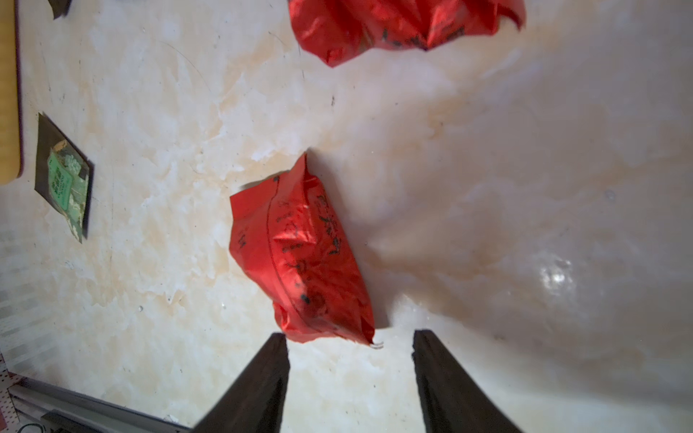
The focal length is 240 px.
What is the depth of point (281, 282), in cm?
9.8
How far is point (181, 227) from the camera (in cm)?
17.5
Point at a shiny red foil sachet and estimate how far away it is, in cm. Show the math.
Location: (300, 255)
Endpoints: (259, 286), (348, 244)
Size in the image = √((348 - 259)² + (286 - 244)²) = 98 px
Physical size ≈ 4.3 cm
Distance = focal length · physical size / size in the image = 240 · 4.3 / 98 = 10.5 cm
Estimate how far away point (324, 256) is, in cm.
10.5
